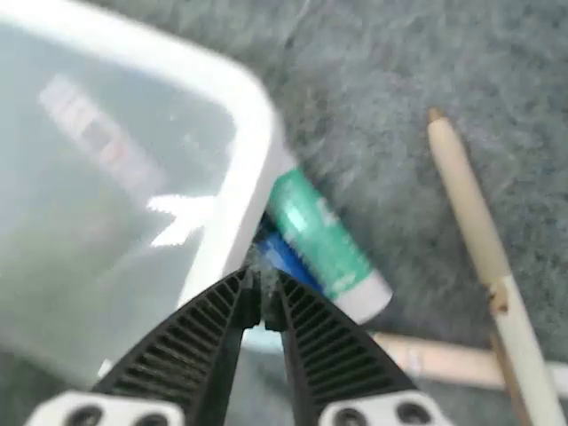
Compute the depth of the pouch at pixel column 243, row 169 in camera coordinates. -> 0.137 meters from the camera.
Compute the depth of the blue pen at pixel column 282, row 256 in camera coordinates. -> 0.154 meters from the camera.
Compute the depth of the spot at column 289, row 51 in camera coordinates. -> 0.166 meters from the camera.
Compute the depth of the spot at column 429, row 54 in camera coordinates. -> 0.160 meters from the camera.
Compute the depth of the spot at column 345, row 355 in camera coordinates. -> 0.093 meters from the camera.
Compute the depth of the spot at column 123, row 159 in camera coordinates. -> 0.172 meters from the camera.
